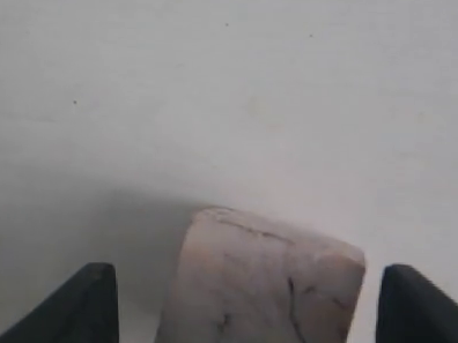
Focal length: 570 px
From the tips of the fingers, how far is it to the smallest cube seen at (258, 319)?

0.003 meters

